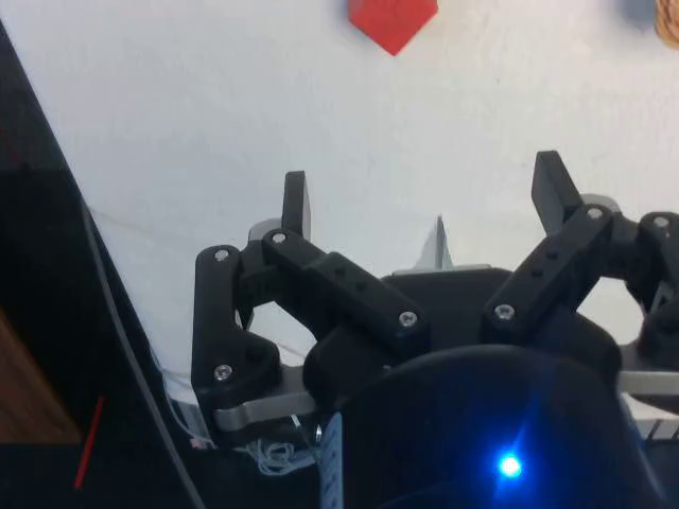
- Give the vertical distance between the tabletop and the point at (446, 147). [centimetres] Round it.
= 0
